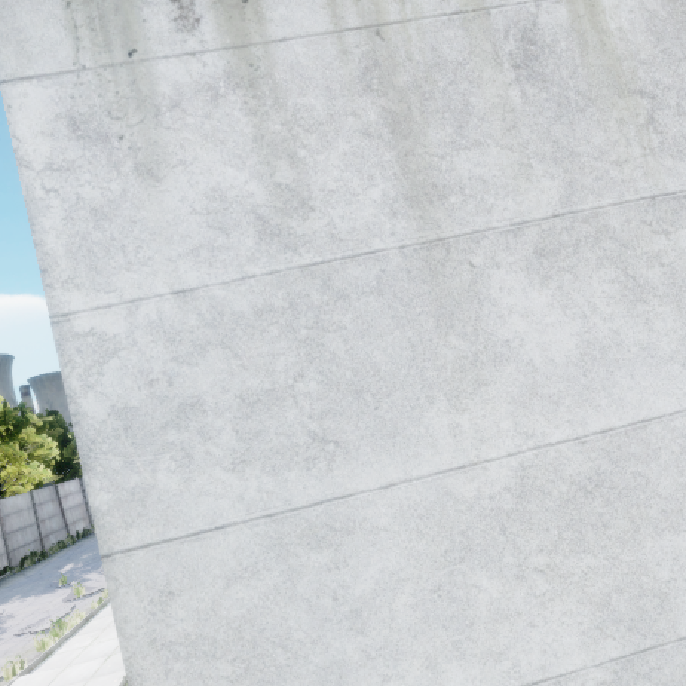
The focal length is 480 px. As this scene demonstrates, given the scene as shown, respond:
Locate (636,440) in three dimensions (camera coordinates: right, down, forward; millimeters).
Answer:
(1821, 607, 2799)

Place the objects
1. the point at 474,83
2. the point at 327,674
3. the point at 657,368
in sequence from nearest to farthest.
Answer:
the point at 327,674 → the point at 657,368 → the point at 474,83

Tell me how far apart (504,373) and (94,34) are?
3.13 m

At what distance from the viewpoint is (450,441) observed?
2.76m

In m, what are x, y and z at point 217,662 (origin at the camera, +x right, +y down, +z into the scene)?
(-0.70, 1.79, 2.55)

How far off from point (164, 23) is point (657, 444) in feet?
12.9

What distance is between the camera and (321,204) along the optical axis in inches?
116

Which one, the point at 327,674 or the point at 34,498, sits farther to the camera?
the point at 34,498

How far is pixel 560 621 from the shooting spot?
263 cm

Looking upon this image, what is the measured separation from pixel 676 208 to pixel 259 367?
2819 mm

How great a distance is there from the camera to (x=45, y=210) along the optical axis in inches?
113

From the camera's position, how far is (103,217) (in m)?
2.89

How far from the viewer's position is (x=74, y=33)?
3036 millimetres

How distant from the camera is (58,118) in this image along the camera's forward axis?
2961 mm

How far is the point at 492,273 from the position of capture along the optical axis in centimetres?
292

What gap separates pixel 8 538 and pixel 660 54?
1281 inches

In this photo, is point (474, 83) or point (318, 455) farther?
point (474, 83)

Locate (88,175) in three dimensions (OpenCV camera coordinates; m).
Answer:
(-1.45, -0.94, 2.92)

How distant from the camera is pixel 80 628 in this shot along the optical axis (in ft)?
43.4

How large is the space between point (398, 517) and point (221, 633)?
118 cm

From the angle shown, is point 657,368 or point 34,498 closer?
point 657,368

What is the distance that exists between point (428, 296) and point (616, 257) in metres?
1.24

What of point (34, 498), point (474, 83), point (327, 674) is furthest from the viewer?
point (34, 498)
